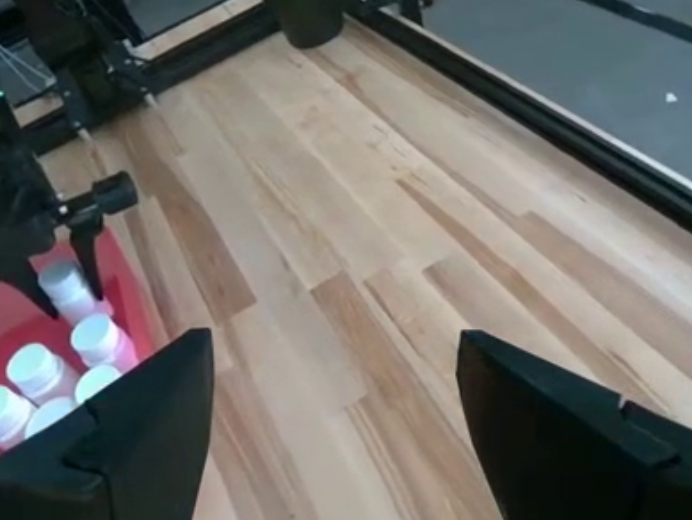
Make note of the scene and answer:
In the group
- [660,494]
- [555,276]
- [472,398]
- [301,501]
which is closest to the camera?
[660,494]

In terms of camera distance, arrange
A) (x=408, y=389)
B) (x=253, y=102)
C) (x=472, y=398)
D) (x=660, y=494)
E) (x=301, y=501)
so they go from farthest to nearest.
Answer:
(x=253, y=102) → (x=408, y=389) → (x=301, y=501) → (x=472, y=398) → (x=660, y=494)

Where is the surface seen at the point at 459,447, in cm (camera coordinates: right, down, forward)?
(7.6, 12.8, 40.2)

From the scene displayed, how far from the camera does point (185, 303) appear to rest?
1.780ft

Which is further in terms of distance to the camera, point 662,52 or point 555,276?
point 662,52

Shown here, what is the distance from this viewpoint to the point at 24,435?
16.23 inches

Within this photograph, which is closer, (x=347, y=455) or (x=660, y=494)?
(x=660, y=494)

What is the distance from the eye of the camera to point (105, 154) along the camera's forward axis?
752 millimetres

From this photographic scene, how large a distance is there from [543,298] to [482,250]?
0.067m

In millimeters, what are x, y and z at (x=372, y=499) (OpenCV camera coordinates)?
(17, 161, 392)

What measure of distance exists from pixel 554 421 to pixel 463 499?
1.101ft

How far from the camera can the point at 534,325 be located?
1.476 ft

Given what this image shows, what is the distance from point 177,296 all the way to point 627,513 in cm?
52.6

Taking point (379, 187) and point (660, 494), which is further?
point (379, 187)

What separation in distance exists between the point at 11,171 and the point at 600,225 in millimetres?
472

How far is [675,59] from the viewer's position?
191.2 cm

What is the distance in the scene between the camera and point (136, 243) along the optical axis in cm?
61.9

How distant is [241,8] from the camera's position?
913 millimetres

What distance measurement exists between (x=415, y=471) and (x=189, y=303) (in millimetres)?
264

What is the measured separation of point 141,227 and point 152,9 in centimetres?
298.2

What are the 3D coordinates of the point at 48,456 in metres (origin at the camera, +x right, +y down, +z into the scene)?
(-0.032, 0.021, 0.059)

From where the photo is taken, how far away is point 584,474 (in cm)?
7.1

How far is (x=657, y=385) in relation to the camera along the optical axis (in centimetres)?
40.2
